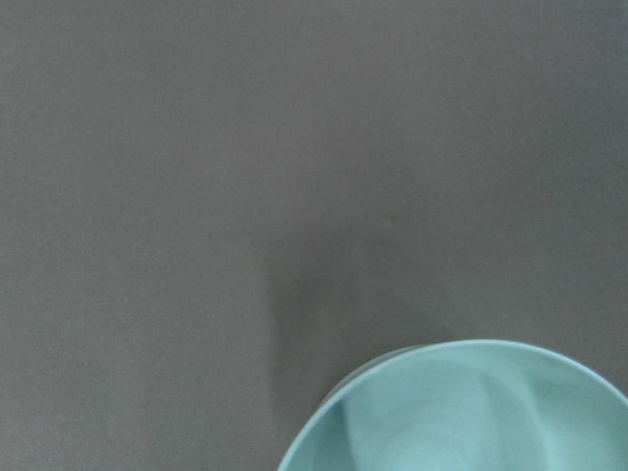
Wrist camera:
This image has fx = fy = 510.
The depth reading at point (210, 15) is 17 cm.
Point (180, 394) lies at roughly 17 cm from the camera.
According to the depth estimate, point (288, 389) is 17 cm from the camera.
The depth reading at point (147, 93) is 17 cm.
